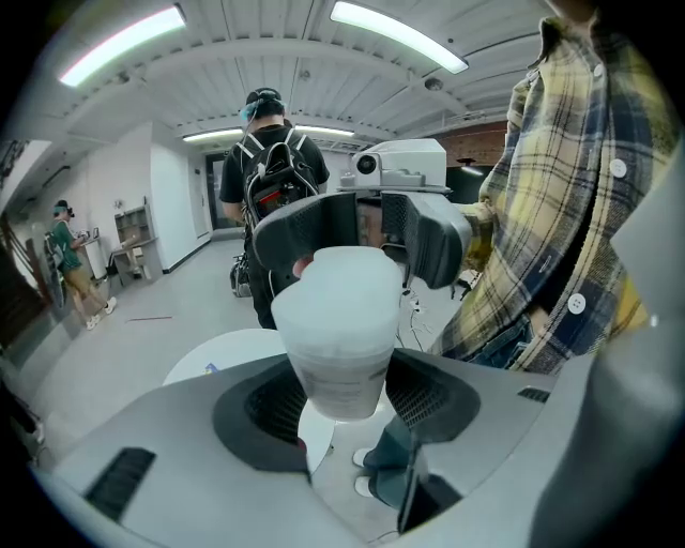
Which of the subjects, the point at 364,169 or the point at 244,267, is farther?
the point at 244,267

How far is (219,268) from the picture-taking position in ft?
7.823

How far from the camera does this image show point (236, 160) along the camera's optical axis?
1.796 ft

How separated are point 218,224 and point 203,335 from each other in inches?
154.13

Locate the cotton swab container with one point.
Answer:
[334, 320]

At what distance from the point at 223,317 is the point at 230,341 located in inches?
52.77

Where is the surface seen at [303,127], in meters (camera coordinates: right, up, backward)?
(-0.776, 2.821, -2.460)

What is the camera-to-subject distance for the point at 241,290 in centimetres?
166.2

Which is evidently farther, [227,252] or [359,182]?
[227,252]

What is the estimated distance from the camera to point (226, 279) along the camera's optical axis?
2.072 metres

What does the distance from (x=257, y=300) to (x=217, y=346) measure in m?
0.502

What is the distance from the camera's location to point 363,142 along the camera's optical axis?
3644mm

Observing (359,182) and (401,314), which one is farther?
(401,314)

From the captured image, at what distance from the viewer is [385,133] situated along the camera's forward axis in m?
3.121

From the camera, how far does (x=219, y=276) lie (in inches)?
84.39

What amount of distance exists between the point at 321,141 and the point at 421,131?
2487 millimetres

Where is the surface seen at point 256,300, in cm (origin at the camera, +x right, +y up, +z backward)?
(-52.9, -16.4, -90.7)

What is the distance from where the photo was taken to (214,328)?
1.278m
